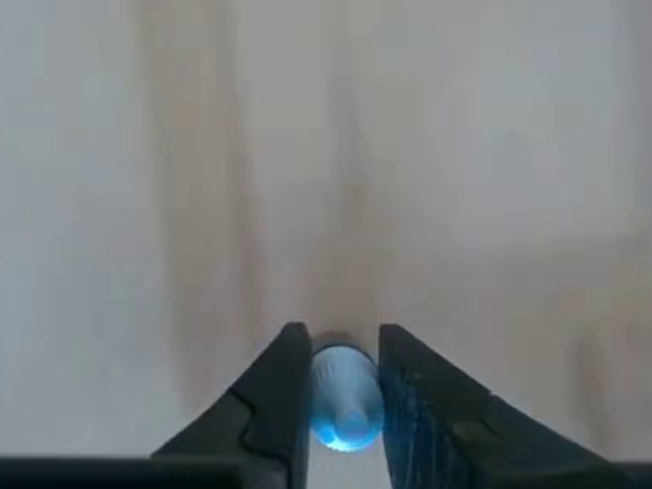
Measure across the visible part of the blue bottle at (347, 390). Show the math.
Actual size ~ 2.1 cm
Edge pixels: (347, 344), (347, 451)
Apparent size = 451 - 344 = 107 px
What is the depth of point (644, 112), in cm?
12.5
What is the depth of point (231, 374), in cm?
14.0
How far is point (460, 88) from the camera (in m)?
0.13
